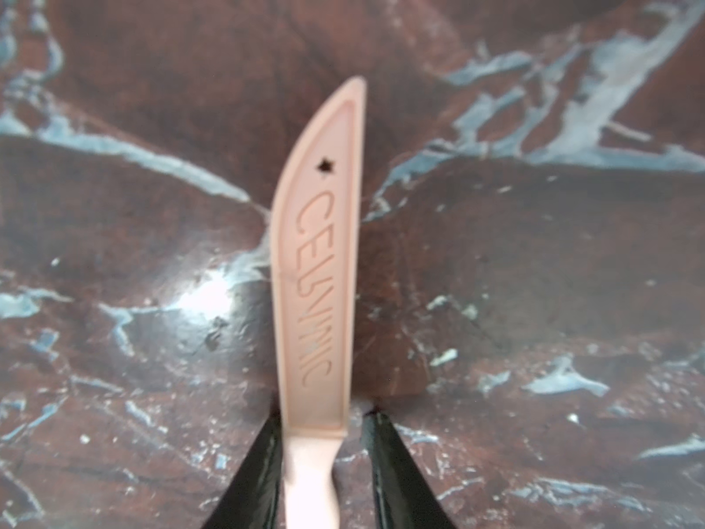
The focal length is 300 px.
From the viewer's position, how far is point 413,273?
7.7cm

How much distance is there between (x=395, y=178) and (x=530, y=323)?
0.06 m

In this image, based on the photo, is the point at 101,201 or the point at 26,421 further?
the point at 26,421

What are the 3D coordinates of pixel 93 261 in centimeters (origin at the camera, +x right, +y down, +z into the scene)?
(-6.4, -0.1, 6.7)

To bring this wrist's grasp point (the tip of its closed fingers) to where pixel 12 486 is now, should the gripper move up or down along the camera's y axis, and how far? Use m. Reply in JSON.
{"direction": "down", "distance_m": 0.025}

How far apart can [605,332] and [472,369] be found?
0.123ft

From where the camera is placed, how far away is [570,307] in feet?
0.28

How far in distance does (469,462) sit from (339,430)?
0.05 meters

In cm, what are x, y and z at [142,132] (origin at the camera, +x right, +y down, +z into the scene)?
(-4.4, -2.6, 5.8)

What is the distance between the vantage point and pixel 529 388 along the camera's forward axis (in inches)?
3.82

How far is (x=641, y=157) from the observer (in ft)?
0.23

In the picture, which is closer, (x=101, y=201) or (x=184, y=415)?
(x=101, y=201)

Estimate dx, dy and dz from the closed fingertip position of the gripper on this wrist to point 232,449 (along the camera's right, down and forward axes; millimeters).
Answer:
(-33, 9, 2)

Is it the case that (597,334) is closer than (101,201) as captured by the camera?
No

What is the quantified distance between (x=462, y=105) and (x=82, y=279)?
97mm

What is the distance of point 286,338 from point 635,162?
89mm

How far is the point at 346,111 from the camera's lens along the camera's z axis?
0.06 meters

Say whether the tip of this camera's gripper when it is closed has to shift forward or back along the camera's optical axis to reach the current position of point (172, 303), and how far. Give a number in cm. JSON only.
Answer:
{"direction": "back", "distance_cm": 2.2}

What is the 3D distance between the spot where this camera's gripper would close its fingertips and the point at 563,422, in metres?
0.08

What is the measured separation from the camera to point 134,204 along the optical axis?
0.208 ft

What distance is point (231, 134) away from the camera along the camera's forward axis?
0.06 m

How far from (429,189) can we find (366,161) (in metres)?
0.02

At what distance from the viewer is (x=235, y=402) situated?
89 millimetres

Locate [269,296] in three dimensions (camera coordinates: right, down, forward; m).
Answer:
(-0.022, 0.008, 0.076)

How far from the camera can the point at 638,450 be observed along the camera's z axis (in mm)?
113
